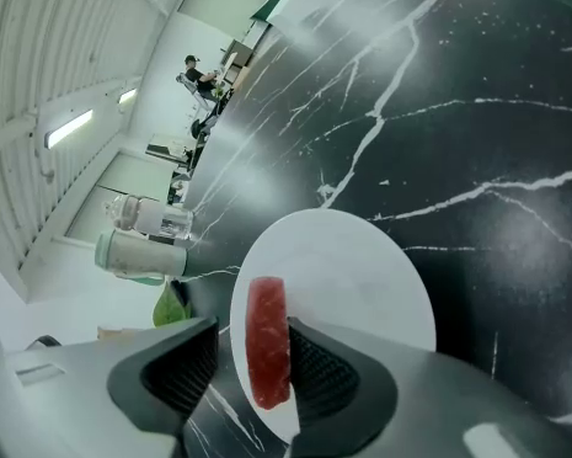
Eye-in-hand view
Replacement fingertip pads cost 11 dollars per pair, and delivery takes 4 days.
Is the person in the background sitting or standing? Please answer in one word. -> Sitting
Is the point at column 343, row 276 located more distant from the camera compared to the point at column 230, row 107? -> No.
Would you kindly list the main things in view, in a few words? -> Gripper, reddish item, white plate, bottles, marbled table, seated person, ceiling lights
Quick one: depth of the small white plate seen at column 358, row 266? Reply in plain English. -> The depth of the small white plate seen at column 358, row 266 is 9.1cm.
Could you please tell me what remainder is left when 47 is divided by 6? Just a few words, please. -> A remainder of 5
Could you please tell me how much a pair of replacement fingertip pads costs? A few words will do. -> 11 dollars
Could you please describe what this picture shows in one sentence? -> A gripper with black fingertips is positioned around a reddish, oblong item over a white plate on a dark marbled table, with a person seated in the background of a bright room.
